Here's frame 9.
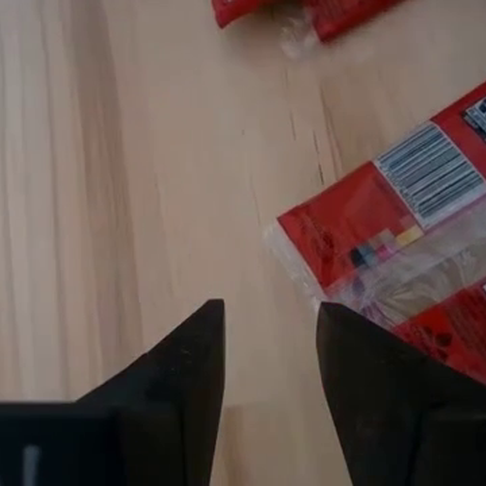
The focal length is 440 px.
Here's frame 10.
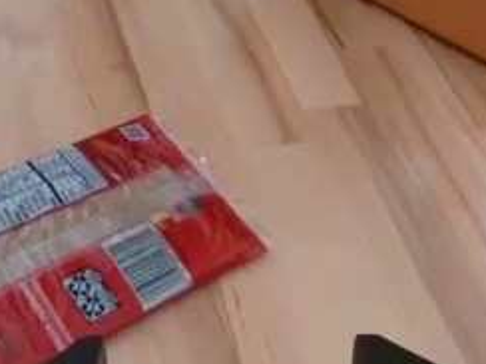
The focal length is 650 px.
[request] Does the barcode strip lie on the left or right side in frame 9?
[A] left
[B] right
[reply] B
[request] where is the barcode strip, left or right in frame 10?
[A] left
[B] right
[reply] A
